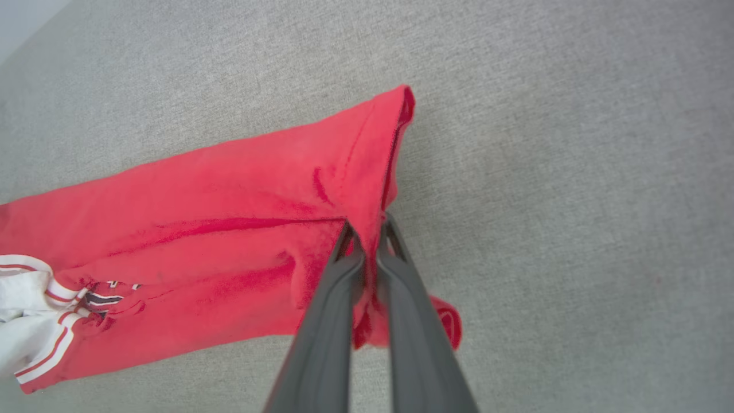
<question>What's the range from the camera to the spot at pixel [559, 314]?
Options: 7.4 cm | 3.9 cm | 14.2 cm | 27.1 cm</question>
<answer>14.2 cm</answer>
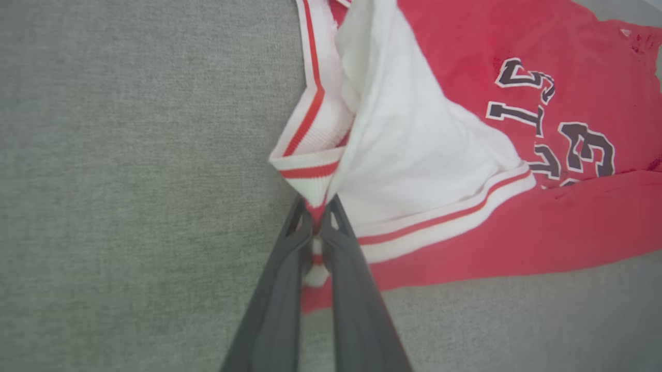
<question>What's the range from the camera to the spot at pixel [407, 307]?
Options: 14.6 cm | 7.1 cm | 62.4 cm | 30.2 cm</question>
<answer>14.6 cm</answer>
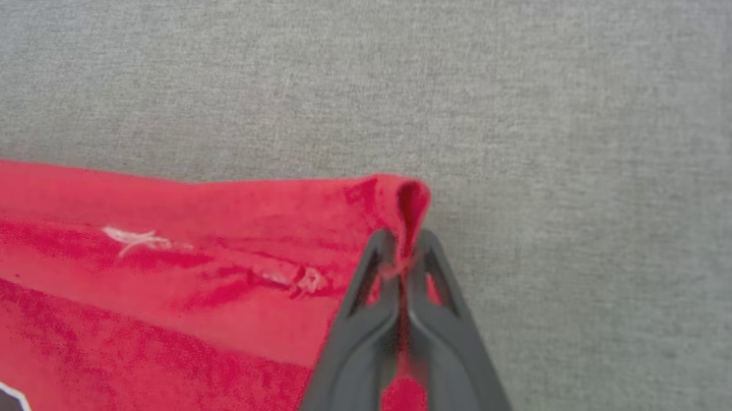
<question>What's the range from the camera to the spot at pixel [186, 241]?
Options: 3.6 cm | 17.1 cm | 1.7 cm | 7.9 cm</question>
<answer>17.1 cm</answer>
